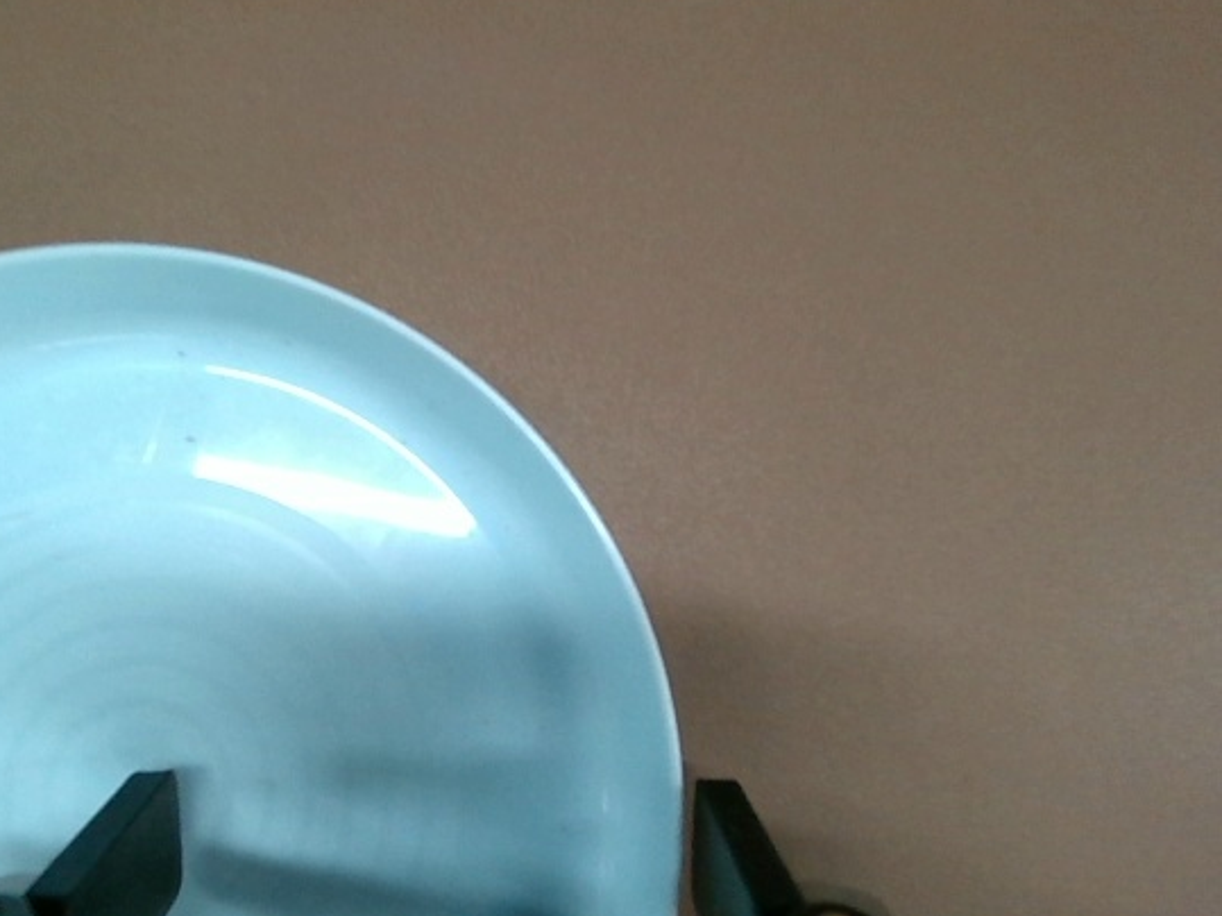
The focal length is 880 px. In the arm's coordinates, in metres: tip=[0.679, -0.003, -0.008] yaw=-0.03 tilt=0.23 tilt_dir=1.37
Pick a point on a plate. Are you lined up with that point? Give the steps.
Plate: pixel (227, 592)
Going straight down, the gripper lands at: (444, 801)
Gap right in the image ≈ -0.038 m
Gap up in the image ≈ 0.040 m
Image right, in the arm's axes = (cos(yaw), sin(yaw)) = (cos(-0.03), sin(-0.03)) = (1.000, -0.030)
Image up, in the arm's axes = (-sin(yaw), cos(yaw)) = (0.030, 1.000)
Move = gap right * image right + gap up * image up = -0.038 * (1.000, -0.030) + 0.040 * (0.030, 1.000) = (-0.037, 0.041) m
Target = tip + move = (0.679, -0.003) + (-0.037, 0.041) = (0.642, 0.038) m
Length of the move = sqrt((-0.037)^2 + 0.041^2) = 0.055 m
Lined up (within 0.02 m)? 0.055 >= 0.02, so no
